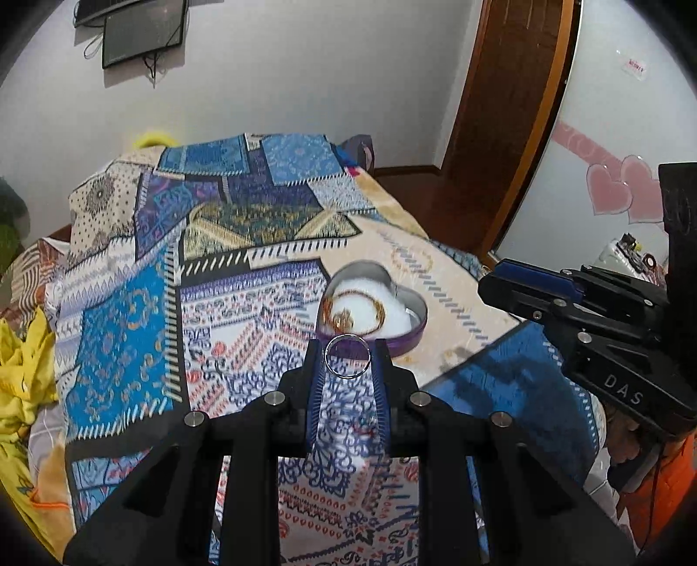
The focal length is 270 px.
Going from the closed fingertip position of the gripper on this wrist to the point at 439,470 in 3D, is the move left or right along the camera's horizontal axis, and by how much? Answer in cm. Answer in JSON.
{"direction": "right", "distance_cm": 2.2}

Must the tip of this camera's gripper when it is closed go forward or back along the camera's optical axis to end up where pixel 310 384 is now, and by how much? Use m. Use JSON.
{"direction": "back", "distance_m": 0.042}

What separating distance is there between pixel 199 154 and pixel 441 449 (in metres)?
0.816

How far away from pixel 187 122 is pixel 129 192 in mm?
918

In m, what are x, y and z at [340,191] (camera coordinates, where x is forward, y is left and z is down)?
(0.637, 0.020, -0.220)

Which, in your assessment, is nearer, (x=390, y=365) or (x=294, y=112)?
(x=390, y=365)

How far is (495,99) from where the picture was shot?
1.340 m

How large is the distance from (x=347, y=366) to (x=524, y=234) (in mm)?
1194

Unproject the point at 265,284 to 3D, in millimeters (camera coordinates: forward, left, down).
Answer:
(281, 91, 4)

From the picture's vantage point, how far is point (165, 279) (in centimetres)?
25.0

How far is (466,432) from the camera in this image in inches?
2.60

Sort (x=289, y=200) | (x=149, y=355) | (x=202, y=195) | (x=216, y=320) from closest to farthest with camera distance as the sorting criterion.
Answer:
(x=149, y=355) → (x=216, y=320) → (x=202, y=195) → (x=289, y=200)

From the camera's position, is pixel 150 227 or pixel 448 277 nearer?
pixel 448 277

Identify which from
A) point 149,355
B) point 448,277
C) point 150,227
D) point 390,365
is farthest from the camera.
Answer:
point 150,227

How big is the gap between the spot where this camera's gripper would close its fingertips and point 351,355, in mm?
104

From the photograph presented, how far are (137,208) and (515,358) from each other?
2.062 feet

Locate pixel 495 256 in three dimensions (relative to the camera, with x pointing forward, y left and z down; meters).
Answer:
(1.227, -0.748, -0.124)

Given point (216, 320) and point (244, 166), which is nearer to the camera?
point (216, 320)

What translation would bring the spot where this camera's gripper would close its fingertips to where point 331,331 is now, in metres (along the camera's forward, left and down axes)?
(0.089, 0.015, 0.008)

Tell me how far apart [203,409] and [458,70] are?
235.8cm

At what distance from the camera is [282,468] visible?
150mm

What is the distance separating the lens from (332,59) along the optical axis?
1094 millimetres

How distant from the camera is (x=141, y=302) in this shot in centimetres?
22.3

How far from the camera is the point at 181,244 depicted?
27.9 centimetres

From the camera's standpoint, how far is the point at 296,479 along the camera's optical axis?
146 millimetres

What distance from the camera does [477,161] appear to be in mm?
1686

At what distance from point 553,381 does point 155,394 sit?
0.369m
